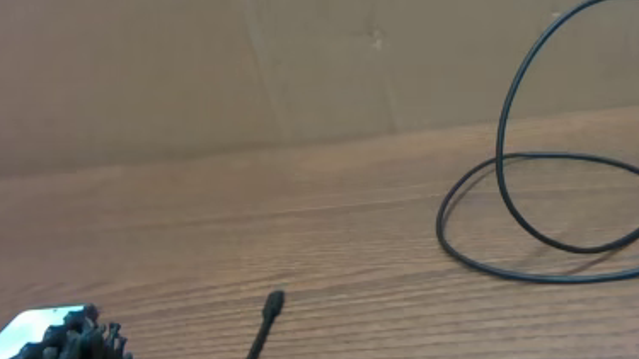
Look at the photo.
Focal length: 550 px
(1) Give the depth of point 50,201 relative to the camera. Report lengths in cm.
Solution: That's 76 cm.
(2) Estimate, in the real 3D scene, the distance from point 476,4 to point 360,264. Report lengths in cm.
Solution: It's about 30 cm.
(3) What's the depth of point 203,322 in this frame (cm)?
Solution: It's roughly 44 cm from the lens.
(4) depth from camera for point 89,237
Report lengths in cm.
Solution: 63 cm or so.
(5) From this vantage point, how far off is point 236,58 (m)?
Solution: Approximately 0.68 m.
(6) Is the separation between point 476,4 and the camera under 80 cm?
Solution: Yes.
